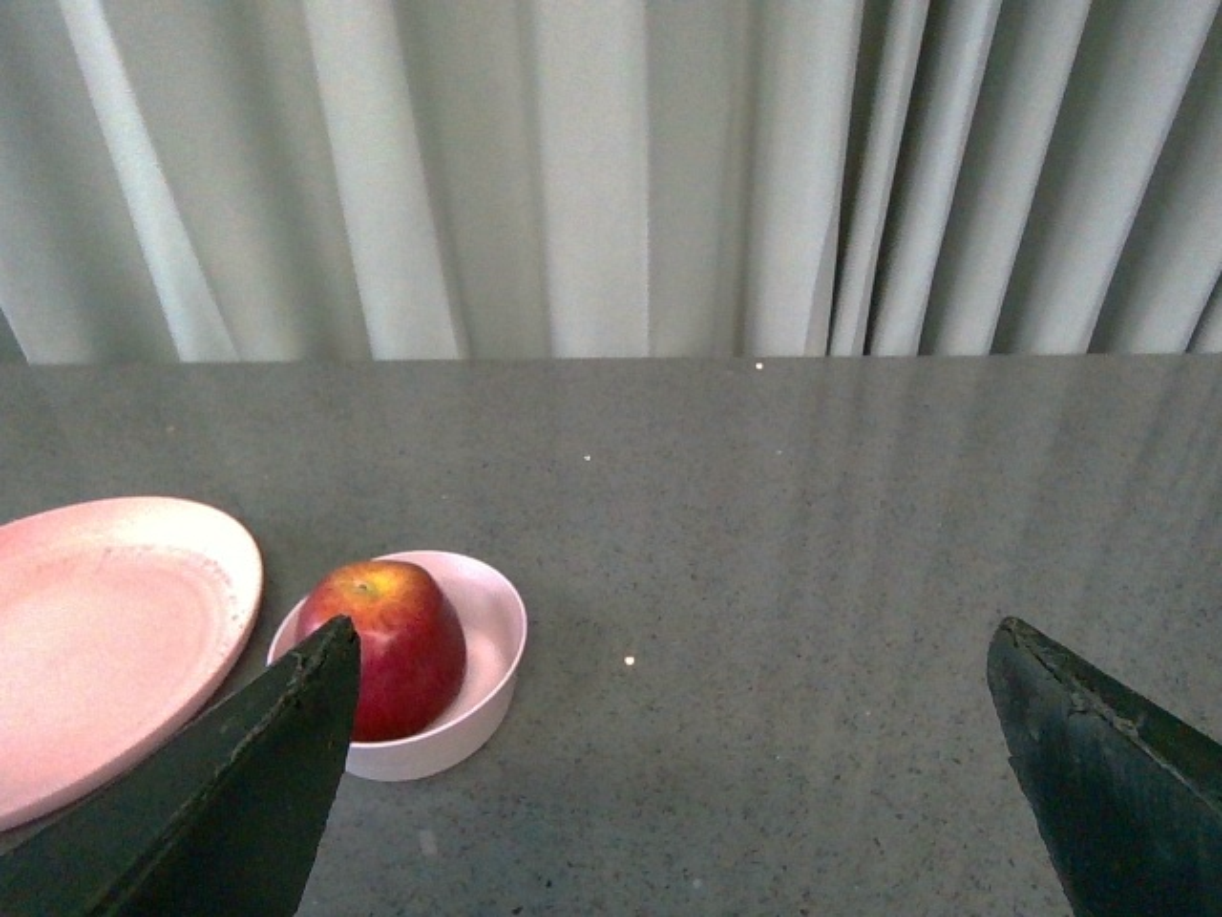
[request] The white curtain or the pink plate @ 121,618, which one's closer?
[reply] The pink plate
